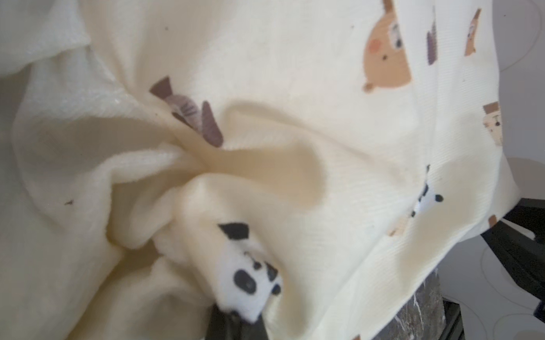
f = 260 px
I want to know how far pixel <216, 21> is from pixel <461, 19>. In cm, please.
17 cm
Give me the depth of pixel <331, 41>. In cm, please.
8 cm
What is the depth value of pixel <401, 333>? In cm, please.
37 cm
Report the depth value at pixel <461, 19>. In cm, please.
17 cm
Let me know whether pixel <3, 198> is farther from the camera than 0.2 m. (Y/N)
N
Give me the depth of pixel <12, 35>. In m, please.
0.07 m
